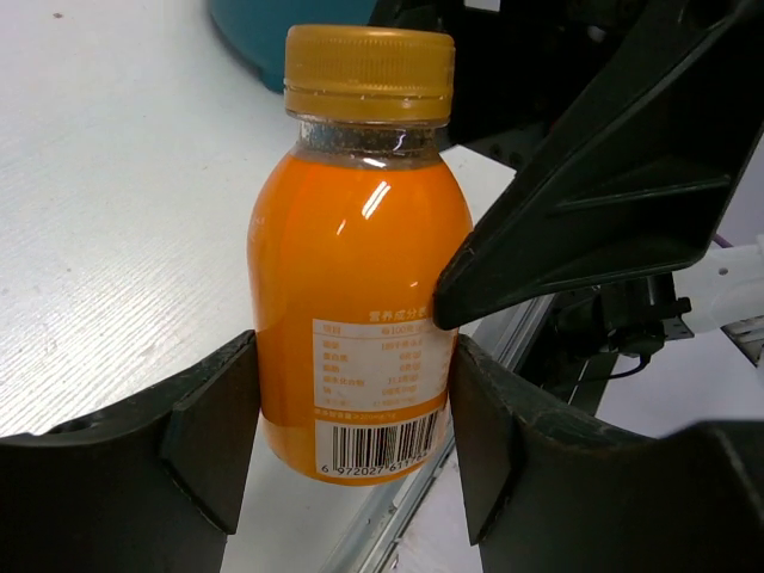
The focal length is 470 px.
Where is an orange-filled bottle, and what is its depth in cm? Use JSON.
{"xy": [359, 223], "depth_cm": 10.2}
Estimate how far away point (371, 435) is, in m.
0.12
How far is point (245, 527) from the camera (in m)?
0.34
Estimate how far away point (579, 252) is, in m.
0.12
